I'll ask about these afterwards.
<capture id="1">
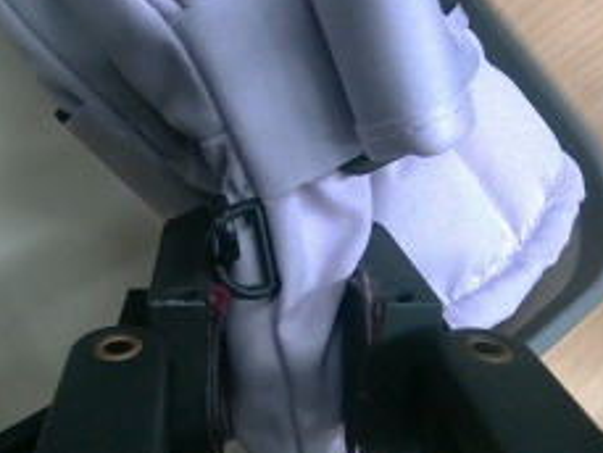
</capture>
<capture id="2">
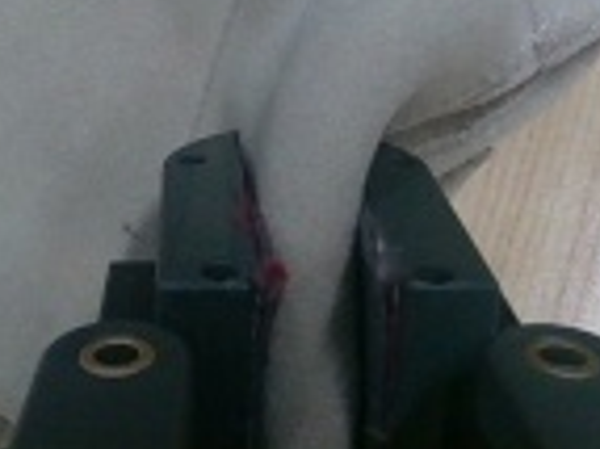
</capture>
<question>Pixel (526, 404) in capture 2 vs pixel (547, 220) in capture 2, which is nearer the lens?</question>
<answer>Pixel (526, 404) in capture 2.</answer>
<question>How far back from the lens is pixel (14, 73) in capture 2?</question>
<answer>Approximately 11.8 cm.</answer>
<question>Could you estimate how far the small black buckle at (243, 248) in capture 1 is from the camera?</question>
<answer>Approximately 8.6 cm.</answer>
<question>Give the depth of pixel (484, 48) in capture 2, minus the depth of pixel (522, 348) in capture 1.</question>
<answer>3.7 cm.</answer>
